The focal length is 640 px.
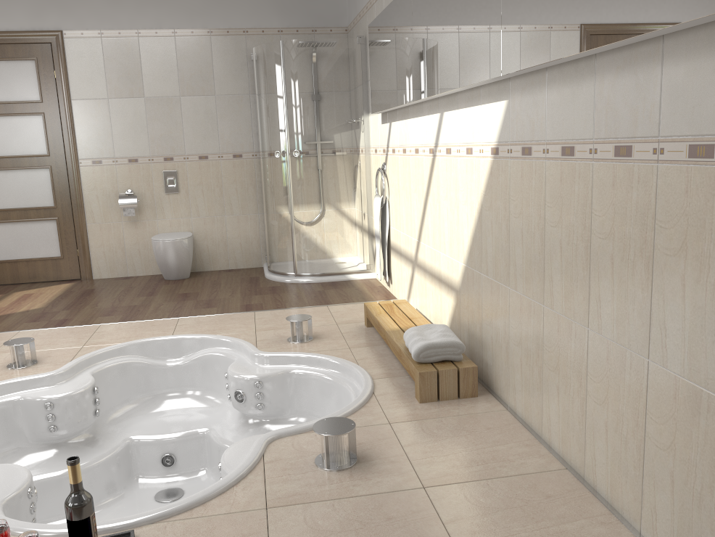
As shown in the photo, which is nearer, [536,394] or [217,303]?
[536,394]

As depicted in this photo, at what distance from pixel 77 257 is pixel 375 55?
3.28 meters

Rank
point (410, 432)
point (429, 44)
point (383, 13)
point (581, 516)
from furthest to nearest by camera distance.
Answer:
point (383, 13) > point (429, 44) > point (410, 432) > point (581, 516)

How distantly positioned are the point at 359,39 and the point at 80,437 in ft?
11.3

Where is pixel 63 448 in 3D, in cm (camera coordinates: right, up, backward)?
(-148, -91, -324)

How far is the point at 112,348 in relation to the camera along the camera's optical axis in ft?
12.0

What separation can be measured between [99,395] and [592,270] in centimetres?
274

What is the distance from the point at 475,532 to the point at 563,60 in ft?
4.54

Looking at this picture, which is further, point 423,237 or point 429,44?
point 423,237

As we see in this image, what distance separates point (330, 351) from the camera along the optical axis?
346cm

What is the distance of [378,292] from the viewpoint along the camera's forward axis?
4799mm

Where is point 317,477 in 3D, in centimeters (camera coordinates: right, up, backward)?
(-13, -70, -215)

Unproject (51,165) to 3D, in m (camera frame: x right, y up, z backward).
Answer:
(-2.66, 0.89, -5.60)

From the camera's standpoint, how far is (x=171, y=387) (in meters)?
3.80

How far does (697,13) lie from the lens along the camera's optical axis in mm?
1288

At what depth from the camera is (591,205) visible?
1.89 metres

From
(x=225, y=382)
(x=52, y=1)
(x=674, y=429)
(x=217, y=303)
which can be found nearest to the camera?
(x=674, y=429)

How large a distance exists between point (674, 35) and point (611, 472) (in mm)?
1207

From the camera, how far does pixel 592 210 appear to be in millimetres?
1890

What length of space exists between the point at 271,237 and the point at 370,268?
87 cm

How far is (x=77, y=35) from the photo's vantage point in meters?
5.44

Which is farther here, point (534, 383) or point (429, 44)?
point (429, 44)

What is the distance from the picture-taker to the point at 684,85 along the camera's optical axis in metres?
1.46
